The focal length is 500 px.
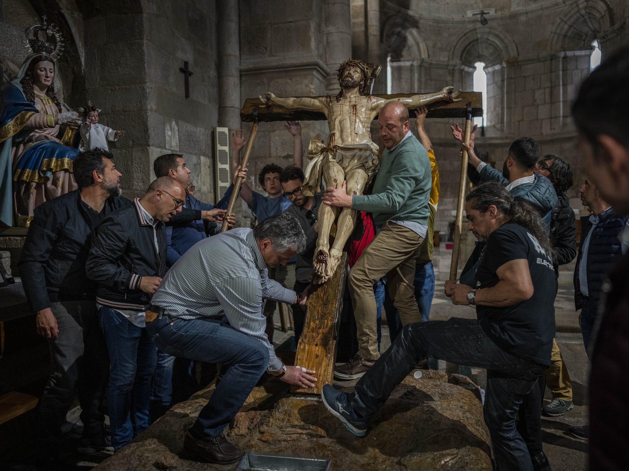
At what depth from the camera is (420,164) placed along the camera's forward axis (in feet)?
10.4

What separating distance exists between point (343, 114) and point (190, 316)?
1995 mm

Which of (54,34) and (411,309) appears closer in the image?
(411,309)

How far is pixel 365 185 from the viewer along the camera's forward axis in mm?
3594

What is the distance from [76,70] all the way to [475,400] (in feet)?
17.5

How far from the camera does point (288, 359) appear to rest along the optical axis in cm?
364

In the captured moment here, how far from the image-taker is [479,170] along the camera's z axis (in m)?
3.75

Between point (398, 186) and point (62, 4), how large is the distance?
4.42 m

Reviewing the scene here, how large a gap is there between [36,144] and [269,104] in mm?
1945

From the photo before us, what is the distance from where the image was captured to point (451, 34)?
1504cm

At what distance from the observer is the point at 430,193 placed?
3.95 metres

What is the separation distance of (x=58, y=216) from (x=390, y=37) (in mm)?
13382

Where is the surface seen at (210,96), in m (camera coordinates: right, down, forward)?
(-1.42, -1.90, 6.74)

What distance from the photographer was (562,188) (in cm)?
349

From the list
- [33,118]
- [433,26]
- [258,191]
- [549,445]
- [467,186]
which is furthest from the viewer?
[433,26]

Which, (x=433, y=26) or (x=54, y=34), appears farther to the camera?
(x=433, y=26)

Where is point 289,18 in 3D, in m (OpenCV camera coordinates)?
(-0.35, -3.04, 6.93)

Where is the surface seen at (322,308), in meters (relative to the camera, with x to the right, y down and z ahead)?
(0.05, 0.48, 3.27)

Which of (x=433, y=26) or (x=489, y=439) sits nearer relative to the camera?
(x=489, y=439)

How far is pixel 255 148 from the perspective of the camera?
23.0 ft

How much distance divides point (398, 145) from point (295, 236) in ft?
3.86

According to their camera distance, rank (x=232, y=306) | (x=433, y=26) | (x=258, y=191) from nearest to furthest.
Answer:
(x=232, y=306) < (x=258, y=191) < (x=433, y=26)

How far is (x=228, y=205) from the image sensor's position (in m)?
4.03
